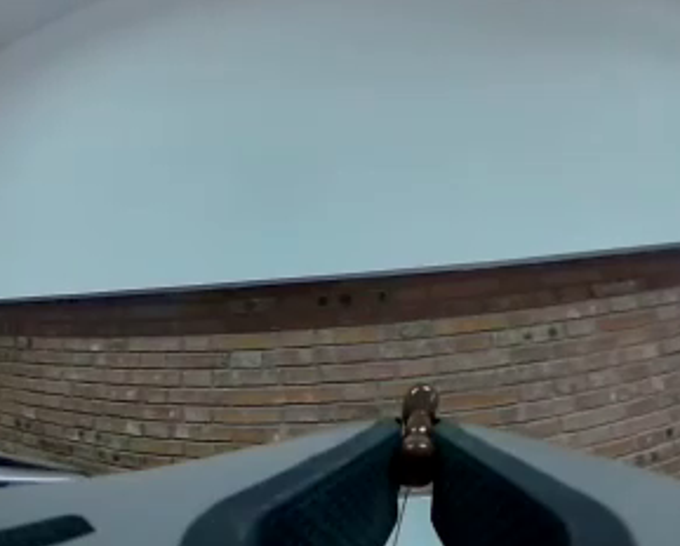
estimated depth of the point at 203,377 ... 1.171 m
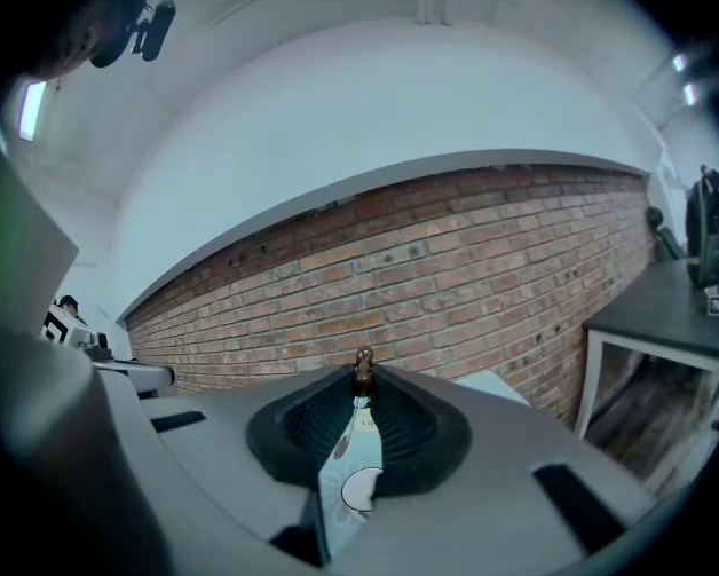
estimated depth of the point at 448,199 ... 0.501 m
